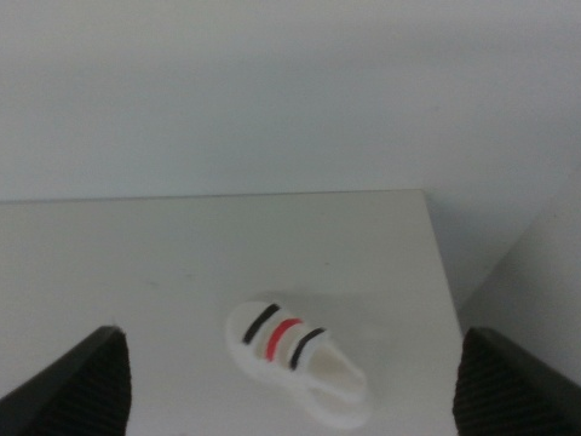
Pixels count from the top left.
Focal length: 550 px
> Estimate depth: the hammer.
Not visible
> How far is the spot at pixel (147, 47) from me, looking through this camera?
About 0.378 metres
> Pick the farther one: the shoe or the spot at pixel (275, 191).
The spot at pixel (275, 191)
